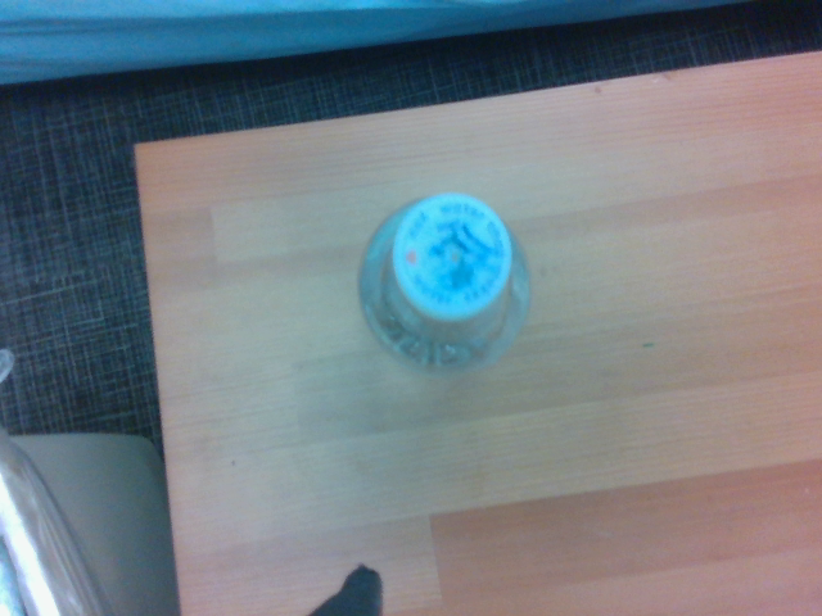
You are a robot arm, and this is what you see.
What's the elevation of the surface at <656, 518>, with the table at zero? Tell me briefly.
It's 0.000 metres up.

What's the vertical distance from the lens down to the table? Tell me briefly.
The camera is at 0.417 metres.

